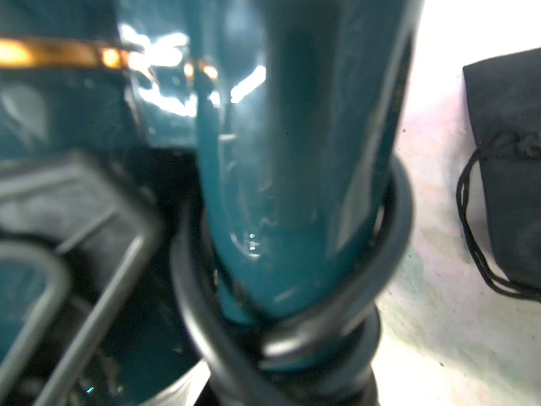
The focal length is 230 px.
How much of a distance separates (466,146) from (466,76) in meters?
0.066

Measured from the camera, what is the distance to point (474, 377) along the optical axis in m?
0.142

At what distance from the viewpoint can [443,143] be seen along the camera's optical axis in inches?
7.98

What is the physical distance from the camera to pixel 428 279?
173 millimetres

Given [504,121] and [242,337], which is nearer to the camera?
[242,337]

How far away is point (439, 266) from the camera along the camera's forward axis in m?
0.172

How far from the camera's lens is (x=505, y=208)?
120mm

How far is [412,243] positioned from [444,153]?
0.267ft

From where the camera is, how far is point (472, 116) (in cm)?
17.8

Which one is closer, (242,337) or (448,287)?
(242,337)

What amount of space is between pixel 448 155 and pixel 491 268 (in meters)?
0.092

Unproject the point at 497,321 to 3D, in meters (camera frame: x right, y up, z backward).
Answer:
(0.152, -0.074, -0.145)

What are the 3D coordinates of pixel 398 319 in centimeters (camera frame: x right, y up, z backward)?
(10.0, -8.5, -17.3)

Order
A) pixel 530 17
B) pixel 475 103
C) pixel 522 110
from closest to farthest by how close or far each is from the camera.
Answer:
pixel 522 110 < pixel 475 103 < pixel 530 17

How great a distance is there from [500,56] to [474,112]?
77 millimetres

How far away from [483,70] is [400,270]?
182mm

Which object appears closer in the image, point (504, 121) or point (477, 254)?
point (504, 121)

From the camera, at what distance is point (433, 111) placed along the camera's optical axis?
0.713 feet

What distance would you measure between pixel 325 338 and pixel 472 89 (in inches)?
9.66

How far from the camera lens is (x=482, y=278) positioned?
6.17 inches

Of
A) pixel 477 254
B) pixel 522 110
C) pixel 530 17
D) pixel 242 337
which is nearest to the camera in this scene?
pixel 242 337

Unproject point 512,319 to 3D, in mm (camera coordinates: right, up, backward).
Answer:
(159, -71, -142)

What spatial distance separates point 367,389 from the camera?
6.3cm
